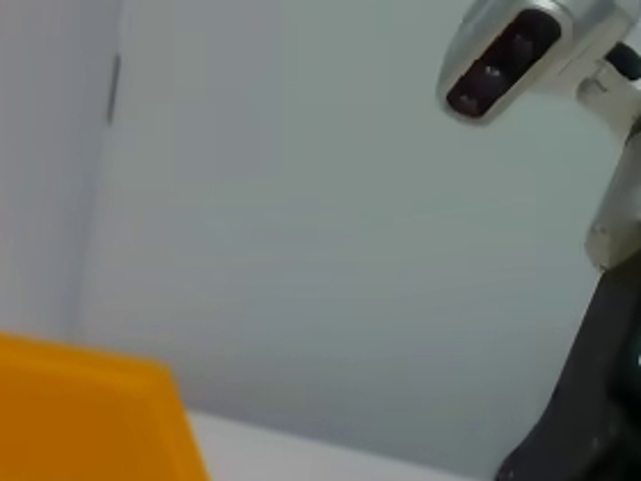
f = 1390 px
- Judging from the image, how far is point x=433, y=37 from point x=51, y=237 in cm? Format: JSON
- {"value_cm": 26.5}
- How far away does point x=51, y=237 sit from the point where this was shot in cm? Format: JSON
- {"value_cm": 85.2}
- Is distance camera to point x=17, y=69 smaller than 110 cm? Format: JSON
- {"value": true}
